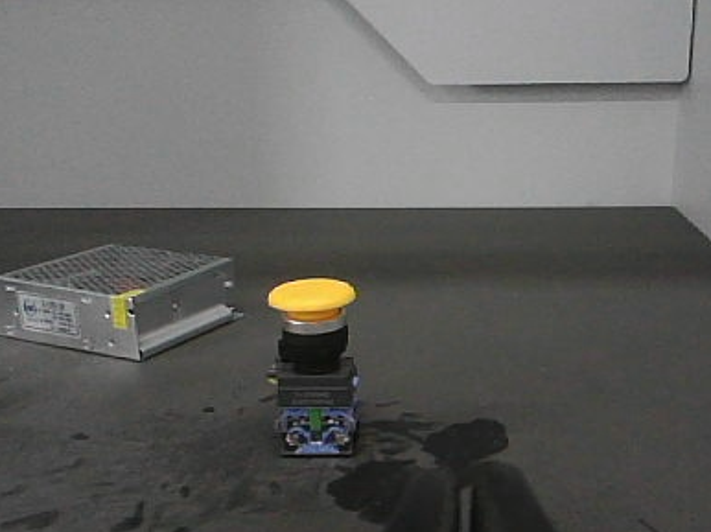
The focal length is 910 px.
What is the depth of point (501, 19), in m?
0.903
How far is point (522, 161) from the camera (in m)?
0.976
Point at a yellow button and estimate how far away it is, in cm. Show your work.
Pixel: (314, 299)
Edge pixels: (268, 300), (354, 300)
Size in the image = 354 − 268 = 86 px
True size ≈ 3.8 cm
Depth = focal length × true size ÷ size in the image = 910 × 3.8 ÷ 86 = 40.2 cm
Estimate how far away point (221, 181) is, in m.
0.990
